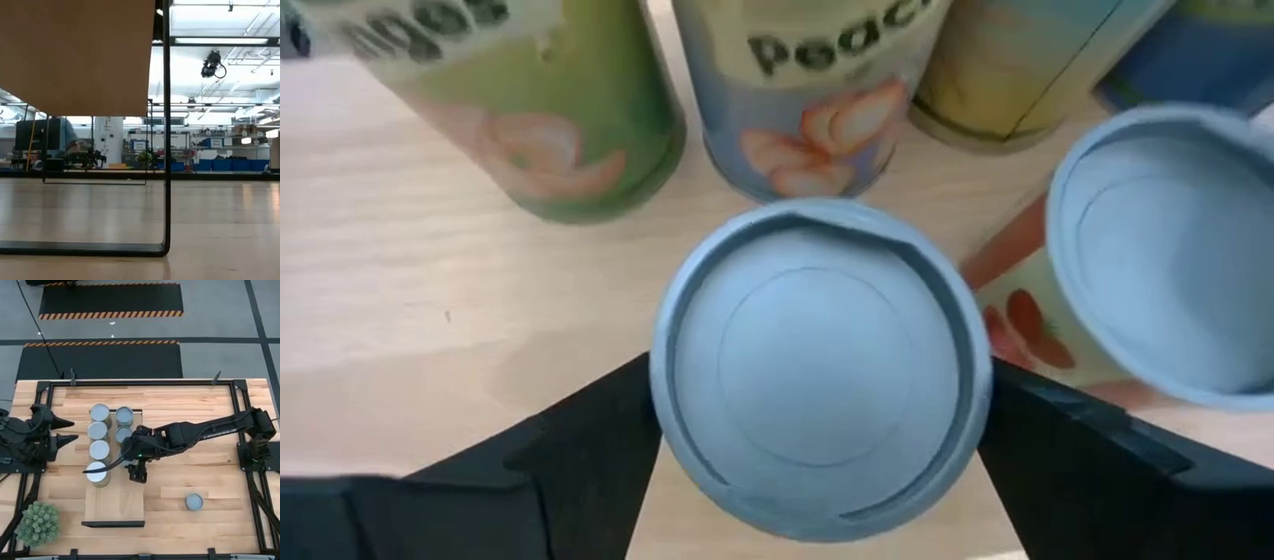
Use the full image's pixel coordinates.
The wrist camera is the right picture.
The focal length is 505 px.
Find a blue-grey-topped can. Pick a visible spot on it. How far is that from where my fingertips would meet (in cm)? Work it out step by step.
Where the fingertips would meet: at (822, 370), depth ≈ 10.9 cm
Blue-grey-topped can: at (822, 391), depth ≈ 9.4 cm
Ahead = object depth - fingertip depth = 9.4 - 10.9 = -1.5 cm
Right of the fingertips ≈ -0.1 cm
Down from the fingertips ≈ 0.1 cm
Distance = sqrt(ahead^2 + right^2 + down^2) = sqrt((-1.5)^2 + (-0.1)^2 + 0.1^2) = 1.5 cm
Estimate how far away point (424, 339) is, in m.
0.159
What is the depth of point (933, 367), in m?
0.094
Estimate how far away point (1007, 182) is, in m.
0.170
